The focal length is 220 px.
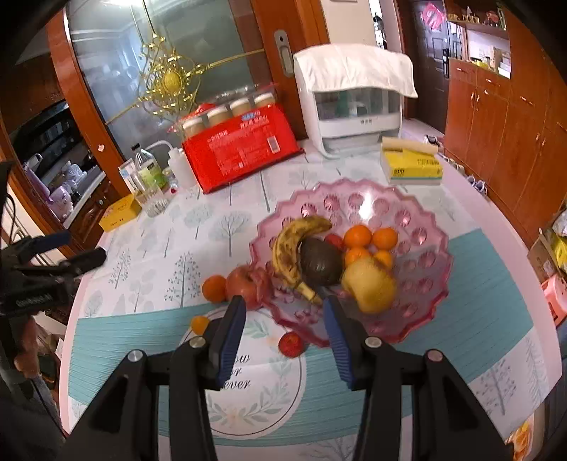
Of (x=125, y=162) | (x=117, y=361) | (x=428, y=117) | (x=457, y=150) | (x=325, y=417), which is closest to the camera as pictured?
(x=325, y=417)

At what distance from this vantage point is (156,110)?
520 millimetres

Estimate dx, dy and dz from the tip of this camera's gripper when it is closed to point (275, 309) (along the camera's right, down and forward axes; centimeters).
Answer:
(-1.1, 3.6, 10.5)

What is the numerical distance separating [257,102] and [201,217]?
0.334m

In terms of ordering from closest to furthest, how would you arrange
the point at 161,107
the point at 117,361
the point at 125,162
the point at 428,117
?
1. the point at 117,361
2. the point at 161,107
3. the point at 125,162
4. the point at 428,117

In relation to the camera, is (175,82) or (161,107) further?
(161,107)

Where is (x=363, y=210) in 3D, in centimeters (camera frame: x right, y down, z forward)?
(13.5, -5.8, 34.9)

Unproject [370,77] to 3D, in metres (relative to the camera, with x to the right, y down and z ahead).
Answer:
(0.190, -0.366, 0.343)

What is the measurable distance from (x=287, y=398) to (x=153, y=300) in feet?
1.009

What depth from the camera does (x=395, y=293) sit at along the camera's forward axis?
0.730ft

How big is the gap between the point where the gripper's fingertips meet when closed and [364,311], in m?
0.146

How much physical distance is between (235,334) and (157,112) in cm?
75.6

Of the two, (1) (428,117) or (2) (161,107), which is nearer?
(2) (161,107)

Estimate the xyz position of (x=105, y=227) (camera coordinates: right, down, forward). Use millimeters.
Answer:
(-639, -61, 579)

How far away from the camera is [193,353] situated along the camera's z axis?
0.227 ft

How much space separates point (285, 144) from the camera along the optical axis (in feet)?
1.756

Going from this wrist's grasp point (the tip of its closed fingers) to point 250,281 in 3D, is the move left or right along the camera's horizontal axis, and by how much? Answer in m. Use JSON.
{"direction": "left", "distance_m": 0.047}

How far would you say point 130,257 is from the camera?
461mm

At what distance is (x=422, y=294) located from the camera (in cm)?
21.9

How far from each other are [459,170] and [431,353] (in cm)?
217.8

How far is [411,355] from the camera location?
0.069 metres

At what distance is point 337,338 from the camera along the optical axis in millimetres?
88

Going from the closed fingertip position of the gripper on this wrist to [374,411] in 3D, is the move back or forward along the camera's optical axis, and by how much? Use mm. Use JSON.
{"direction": "back", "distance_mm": 86}

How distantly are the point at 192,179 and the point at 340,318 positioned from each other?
637mm

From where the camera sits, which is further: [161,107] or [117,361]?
[161,107]

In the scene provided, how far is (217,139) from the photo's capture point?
1.554 ft

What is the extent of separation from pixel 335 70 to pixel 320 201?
0.992ft
